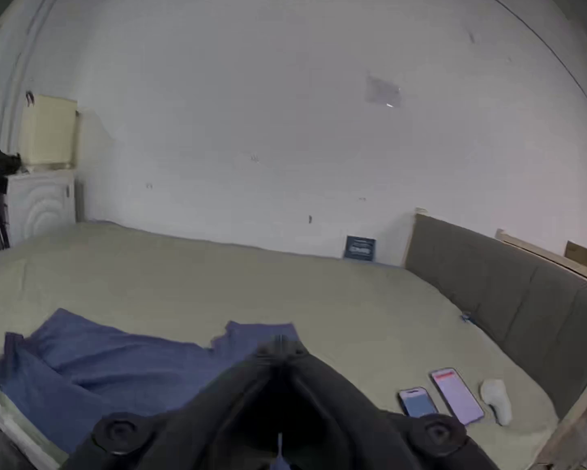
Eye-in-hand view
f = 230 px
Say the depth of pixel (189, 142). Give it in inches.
About 44.6 inches from the camera.
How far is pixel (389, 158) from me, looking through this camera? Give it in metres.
It's roughly 1.181 metres from the lens.
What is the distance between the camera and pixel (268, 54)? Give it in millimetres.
Roughly 1028 millimetres.
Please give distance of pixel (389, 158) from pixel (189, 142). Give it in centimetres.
I get 111.9 centimetres.
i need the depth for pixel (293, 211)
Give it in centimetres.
Roughly 123.5 centimetres from the viewpoint.
